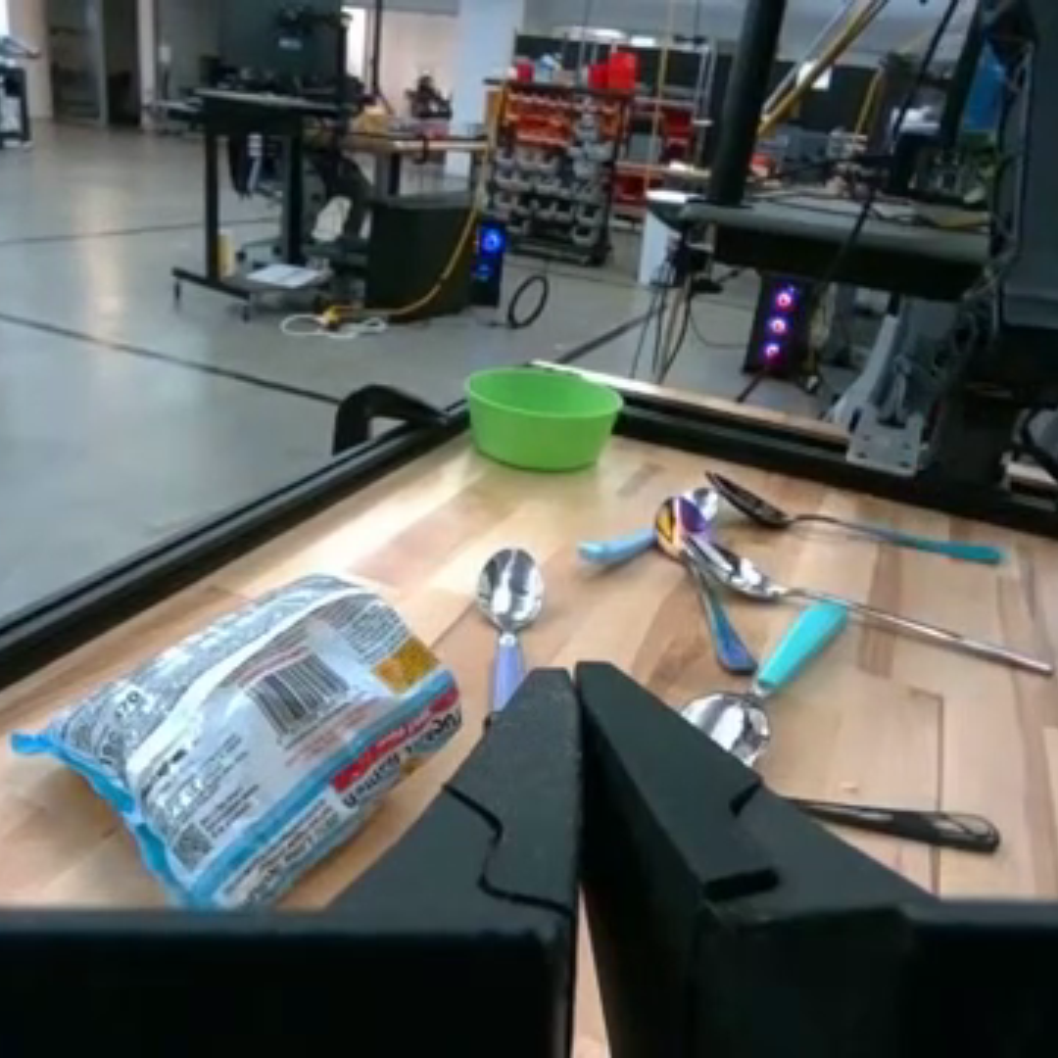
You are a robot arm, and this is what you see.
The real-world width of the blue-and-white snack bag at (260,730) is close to 0.114 meters.
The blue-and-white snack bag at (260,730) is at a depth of 0.302 meters.
